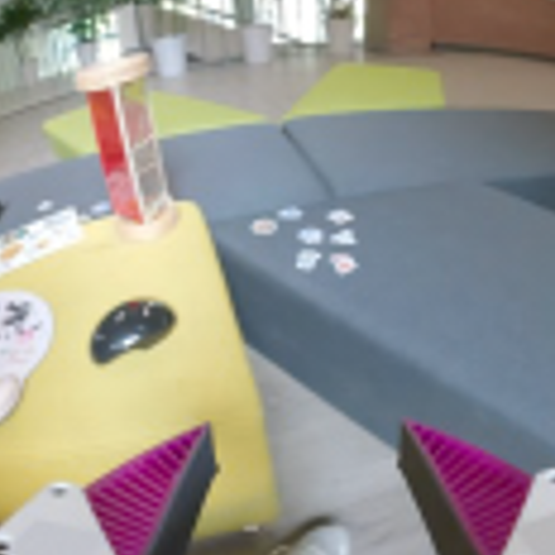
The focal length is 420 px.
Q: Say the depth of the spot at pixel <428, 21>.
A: It's about 410.0 centimeters away.
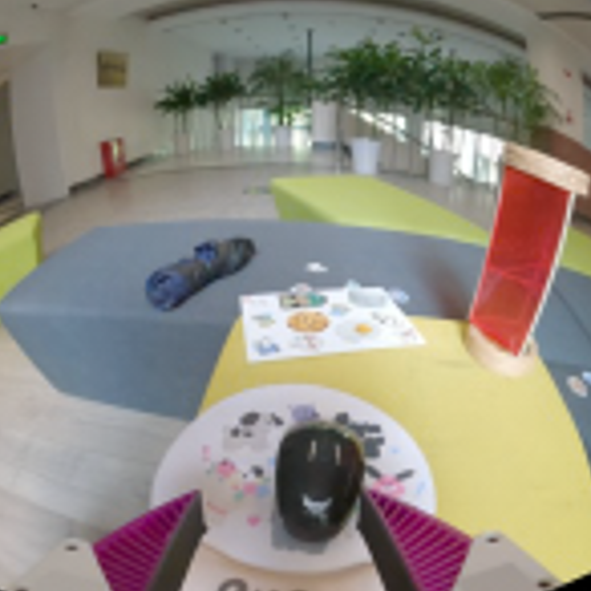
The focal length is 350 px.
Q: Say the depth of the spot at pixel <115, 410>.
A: It's about 82.2 centimeters away.
